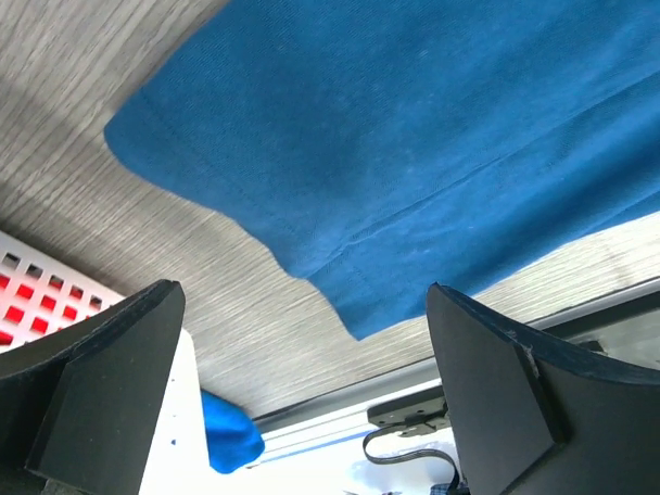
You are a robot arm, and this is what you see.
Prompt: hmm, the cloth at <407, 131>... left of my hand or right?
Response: right

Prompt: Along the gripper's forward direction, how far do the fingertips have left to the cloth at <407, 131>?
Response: 4.9 centimeters

